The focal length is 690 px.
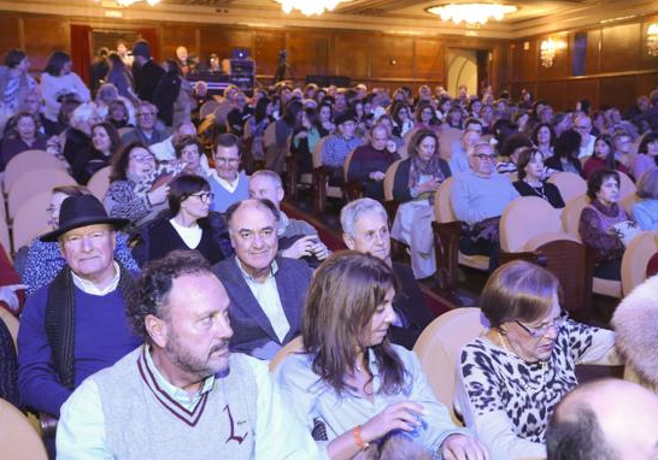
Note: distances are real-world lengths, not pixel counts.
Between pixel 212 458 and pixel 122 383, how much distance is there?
0.26 metres

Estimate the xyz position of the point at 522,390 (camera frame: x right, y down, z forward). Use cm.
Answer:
(54, 45, 189)

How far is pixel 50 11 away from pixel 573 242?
40.4ft

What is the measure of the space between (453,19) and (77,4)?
7467mm

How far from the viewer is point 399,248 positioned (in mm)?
5531

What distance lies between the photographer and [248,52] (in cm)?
1477

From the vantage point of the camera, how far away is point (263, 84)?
1540cm

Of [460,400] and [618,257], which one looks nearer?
[460,400]

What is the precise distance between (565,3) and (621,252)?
11.0 meters

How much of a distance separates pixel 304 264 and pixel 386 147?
4123mm

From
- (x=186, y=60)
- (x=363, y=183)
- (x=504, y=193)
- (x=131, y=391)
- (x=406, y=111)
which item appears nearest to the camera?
(x=131, y=391)

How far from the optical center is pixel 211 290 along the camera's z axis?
158 cm

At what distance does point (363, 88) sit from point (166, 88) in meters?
5.06

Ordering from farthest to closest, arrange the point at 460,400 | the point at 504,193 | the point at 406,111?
the point at 406,111 → the point at 504,193 → the point at 460,400

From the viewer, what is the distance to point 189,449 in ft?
4.90

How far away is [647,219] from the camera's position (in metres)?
4.40

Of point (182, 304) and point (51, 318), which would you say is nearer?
point (182, 304)

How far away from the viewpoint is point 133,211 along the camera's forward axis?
374cm

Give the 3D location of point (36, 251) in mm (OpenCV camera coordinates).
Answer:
(-1175, 85, 2798)

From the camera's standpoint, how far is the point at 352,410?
180 cm

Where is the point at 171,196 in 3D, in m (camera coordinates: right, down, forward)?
(-0.74, -0.16, 3.26)

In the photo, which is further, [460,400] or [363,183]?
[363,183]

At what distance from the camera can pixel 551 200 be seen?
5.20 m
